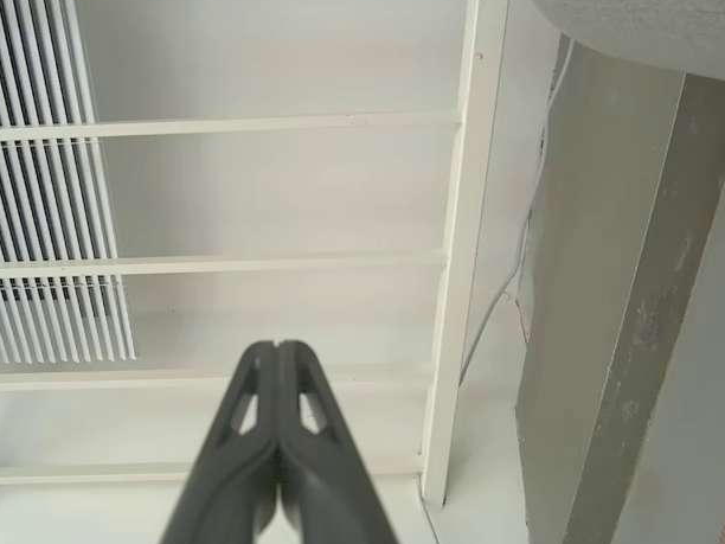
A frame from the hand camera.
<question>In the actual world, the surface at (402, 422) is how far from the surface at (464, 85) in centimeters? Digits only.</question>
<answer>59.1</answer>
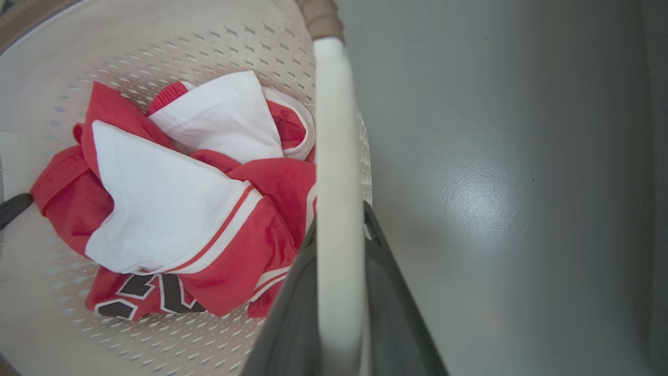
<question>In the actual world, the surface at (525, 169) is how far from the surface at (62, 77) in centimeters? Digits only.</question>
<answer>34.7</answer>
